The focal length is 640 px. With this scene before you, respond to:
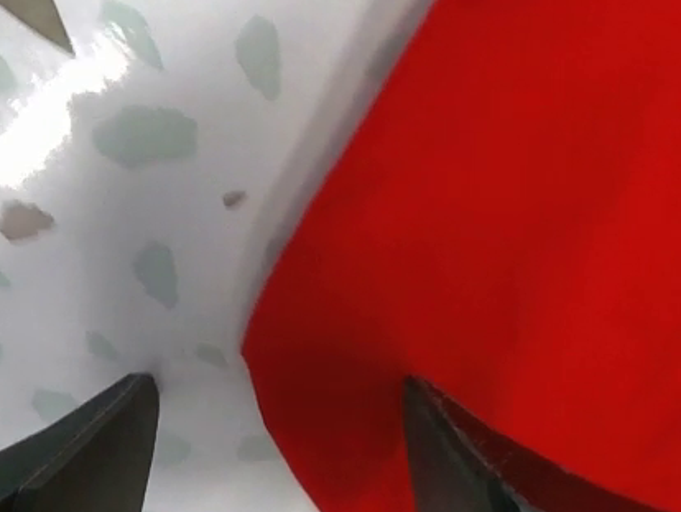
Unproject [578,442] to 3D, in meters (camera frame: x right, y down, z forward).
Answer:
(0.063, 0.050, 0.172)

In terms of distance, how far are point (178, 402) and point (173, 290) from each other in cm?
3.0

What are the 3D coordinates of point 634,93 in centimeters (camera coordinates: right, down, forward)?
(6.1, -3.4, 13.8)

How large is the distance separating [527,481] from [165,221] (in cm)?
8.8

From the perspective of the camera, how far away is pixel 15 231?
0.13m

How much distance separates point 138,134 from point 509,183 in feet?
0.26

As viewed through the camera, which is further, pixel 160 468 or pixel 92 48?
pixel 160 468

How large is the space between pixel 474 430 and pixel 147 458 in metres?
0.07

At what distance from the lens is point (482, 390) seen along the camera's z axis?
0.16m

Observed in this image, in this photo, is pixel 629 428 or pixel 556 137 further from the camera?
pixel 629 428

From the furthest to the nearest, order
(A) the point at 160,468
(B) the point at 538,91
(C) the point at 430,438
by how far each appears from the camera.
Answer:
(A) the point at 160,468 → (B) the point at 538,91 → (C) the point at 430,438

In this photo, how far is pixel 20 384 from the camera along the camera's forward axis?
0.14m

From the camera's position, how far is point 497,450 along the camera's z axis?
96 millimetres

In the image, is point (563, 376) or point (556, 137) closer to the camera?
point (556, 137)

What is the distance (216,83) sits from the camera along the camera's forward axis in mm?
127

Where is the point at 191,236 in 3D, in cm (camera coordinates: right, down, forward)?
(-3.2, -0.4, 13.8)

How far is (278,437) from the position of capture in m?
0.16

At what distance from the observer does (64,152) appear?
127mm

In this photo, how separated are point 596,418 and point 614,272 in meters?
0.04

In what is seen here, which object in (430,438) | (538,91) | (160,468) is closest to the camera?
(430,438)

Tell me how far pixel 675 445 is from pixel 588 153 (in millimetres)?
91

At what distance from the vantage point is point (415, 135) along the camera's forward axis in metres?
0.13

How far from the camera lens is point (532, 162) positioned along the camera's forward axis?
14.0 centimetres
